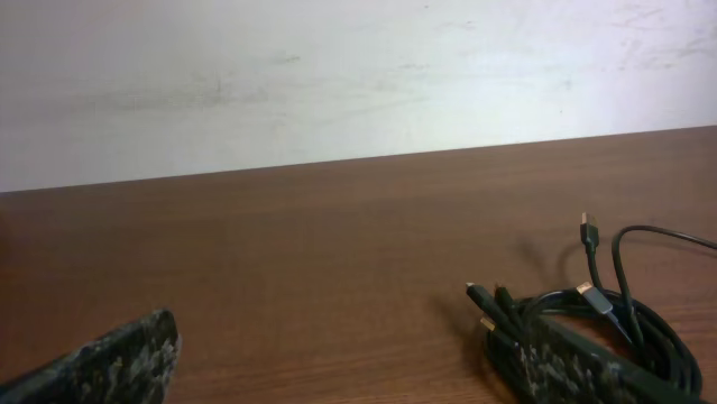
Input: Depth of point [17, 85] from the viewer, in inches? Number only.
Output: 21
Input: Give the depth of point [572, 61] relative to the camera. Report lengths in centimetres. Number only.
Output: 59
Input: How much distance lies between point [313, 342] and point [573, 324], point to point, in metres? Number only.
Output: 0.22
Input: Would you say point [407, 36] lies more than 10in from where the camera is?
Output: Yes
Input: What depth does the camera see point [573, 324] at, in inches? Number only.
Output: 12
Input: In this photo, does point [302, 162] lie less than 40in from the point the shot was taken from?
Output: Yes
